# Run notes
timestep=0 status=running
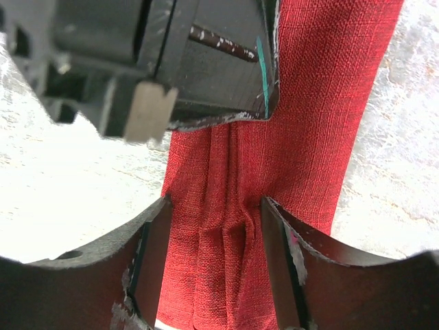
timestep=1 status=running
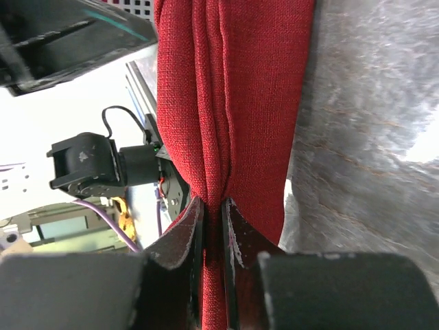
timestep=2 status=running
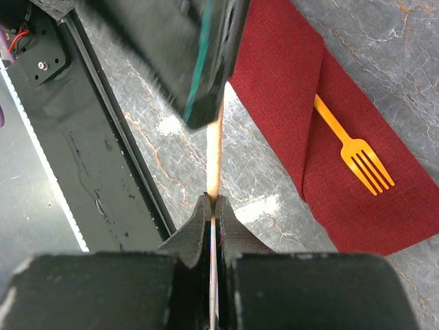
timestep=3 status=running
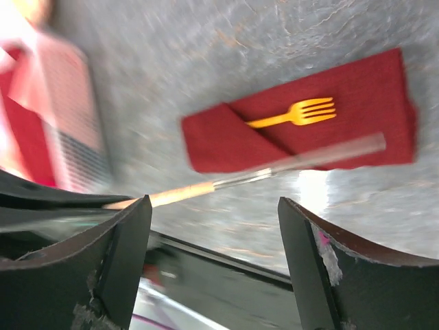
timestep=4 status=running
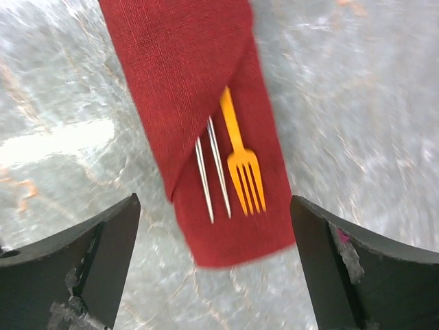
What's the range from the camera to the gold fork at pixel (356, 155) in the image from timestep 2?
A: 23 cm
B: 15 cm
A: 23 cm
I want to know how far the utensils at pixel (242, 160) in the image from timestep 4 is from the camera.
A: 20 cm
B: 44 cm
A: 20 cm
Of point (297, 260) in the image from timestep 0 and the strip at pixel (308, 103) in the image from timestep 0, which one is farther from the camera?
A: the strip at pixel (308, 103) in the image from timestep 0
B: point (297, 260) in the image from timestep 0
A: the strip at pixel (308, 103) in the image from timestep 0
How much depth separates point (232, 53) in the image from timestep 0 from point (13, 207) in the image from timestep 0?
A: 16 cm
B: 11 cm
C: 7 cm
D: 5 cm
C: 7 cm
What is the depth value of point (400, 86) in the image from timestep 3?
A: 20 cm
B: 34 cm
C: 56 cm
A: 20 cm
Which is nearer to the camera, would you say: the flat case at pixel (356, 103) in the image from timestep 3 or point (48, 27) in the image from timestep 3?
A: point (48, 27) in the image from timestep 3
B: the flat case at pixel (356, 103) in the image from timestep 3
B: the flat case at pixel (356, 103) in the image from timestep 3
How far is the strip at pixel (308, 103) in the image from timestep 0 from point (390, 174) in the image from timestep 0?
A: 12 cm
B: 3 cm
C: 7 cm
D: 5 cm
C: 7 cm
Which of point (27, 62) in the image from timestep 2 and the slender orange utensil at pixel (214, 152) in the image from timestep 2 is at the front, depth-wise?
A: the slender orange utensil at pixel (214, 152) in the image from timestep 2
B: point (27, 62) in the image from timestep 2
A: the slender orange utensil at pixel (214, 152) in the image from timestep 2
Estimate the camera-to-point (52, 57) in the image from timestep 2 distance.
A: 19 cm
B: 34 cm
B: 34 cm
